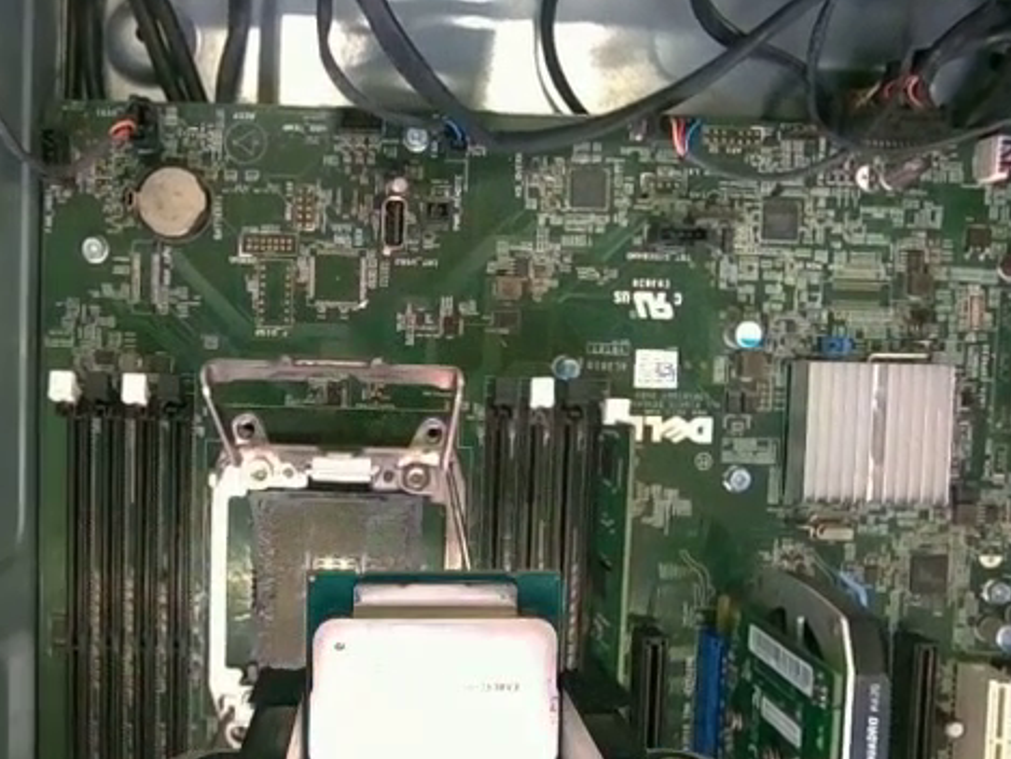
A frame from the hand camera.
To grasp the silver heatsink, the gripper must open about 48 mm.
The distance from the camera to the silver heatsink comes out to 248 mm.
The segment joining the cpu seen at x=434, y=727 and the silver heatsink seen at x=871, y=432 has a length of 177 mm.
